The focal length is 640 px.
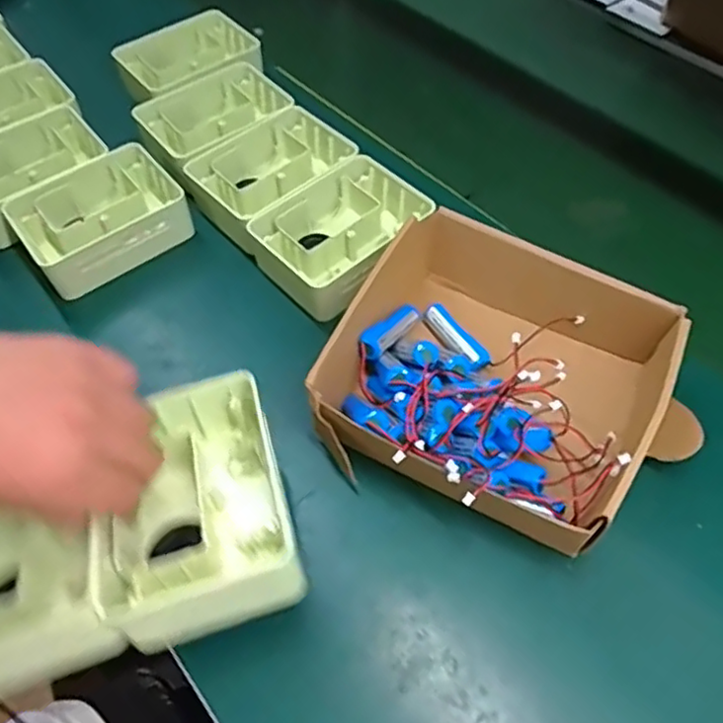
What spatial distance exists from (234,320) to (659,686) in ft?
1.345

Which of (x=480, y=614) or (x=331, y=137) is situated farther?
(x=331, y=137)

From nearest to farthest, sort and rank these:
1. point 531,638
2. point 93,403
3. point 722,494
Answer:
point 93,403, point 531,638, point 722,494

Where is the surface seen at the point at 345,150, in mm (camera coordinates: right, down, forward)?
(-16, -210, 641)

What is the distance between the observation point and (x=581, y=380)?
1.616 feet

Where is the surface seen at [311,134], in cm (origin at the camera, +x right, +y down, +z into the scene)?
(-5.1, -23.2, 66.0)

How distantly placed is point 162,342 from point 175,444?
0.157m

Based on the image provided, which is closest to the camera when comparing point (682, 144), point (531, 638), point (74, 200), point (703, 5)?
point (531, 638)

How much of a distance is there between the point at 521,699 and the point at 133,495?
262mm

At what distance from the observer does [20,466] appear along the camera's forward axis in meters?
0.309

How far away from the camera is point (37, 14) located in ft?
3.061

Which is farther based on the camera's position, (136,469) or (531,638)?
(531,638)

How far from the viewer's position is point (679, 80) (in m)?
0.831

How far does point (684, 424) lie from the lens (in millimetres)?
442

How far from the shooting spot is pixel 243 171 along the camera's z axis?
662mm

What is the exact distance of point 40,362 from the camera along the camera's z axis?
319mm

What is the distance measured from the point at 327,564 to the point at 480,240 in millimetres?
267

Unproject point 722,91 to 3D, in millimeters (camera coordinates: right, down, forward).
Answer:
(454, -340, 812)

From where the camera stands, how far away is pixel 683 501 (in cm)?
45.8

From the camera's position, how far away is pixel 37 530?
15.38 inches

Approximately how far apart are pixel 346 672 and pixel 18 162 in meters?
0.567

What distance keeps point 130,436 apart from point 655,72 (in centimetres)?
82.4
